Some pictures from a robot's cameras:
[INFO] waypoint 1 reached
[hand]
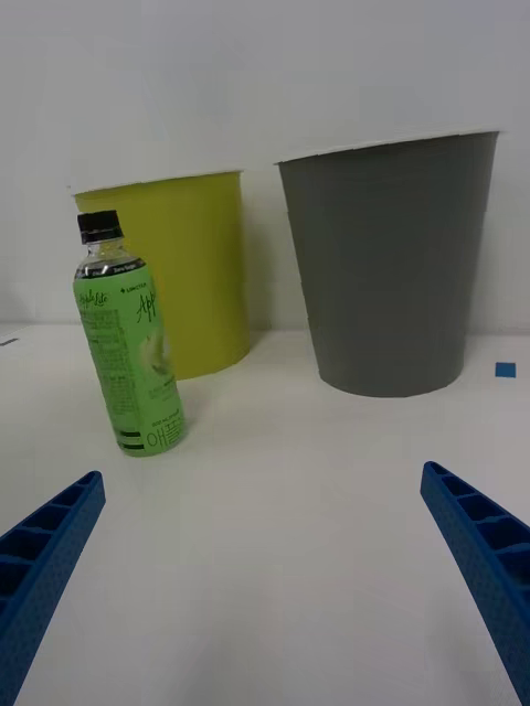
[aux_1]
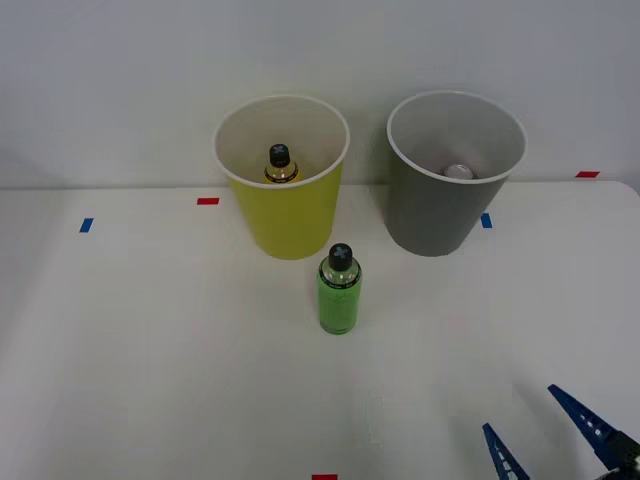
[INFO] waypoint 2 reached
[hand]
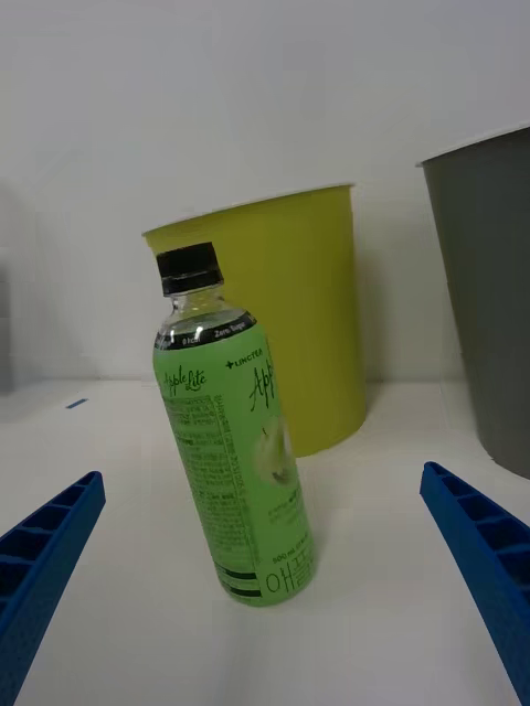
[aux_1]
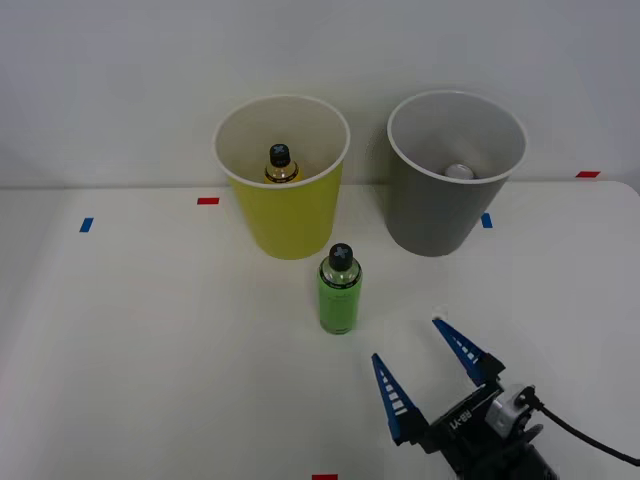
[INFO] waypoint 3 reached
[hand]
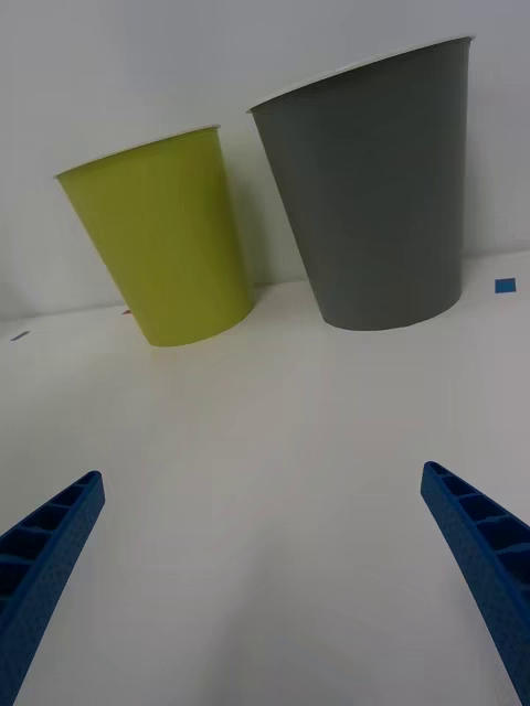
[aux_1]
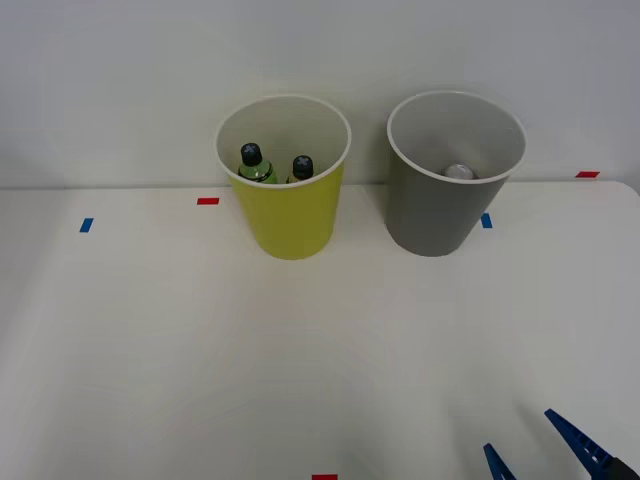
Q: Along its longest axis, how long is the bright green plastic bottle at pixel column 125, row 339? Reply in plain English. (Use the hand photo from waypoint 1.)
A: 8.1 inches end to end.
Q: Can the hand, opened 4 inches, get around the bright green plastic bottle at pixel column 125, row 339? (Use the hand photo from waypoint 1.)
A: yes
